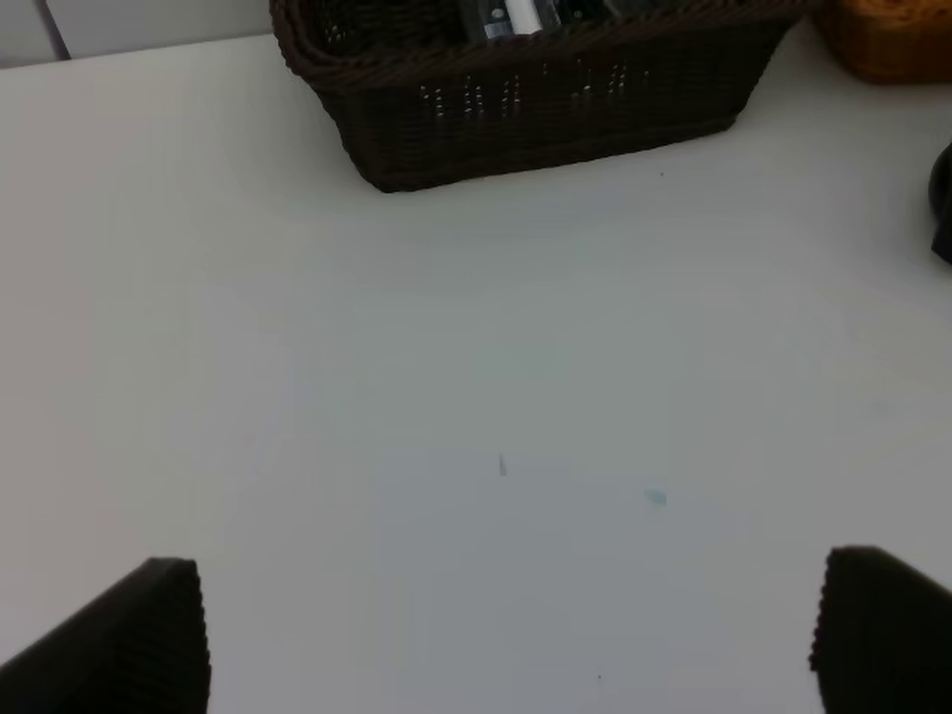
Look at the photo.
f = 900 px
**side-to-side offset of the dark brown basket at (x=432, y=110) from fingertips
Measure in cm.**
left by 2.9

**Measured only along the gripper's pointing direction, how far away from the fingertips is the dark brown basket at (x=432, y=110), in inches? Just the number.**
15.6

